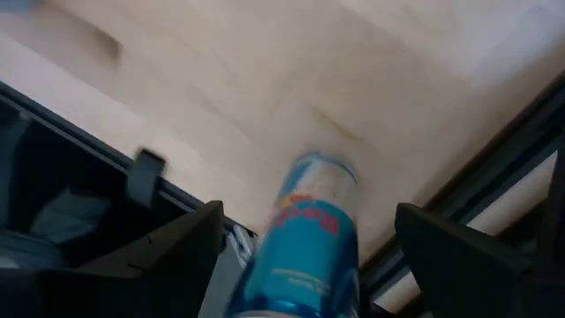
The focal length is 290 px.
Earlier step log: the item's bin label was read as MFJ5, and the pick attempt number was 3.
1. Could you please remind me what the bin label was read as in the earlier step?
The bin label was read as MFJ5.
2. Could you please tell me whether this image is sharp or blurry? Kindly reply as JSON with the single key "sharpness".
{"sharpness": "blurry"}
3. What's the along-axis gap between the gripper tips and the blue can @ (305, 256)?
0.012 m
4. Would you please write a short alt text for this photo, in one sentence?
A blurry wrist-camera view of a shiny blue cylindrical item with red lettering near two dark gripper fingers, above a pale surface.
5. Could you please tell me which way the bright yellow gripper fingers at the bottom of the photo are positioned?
The gripper fingers are actually black or very dark rather than bright yellow, and they sit on either side near the bottom of the photo.
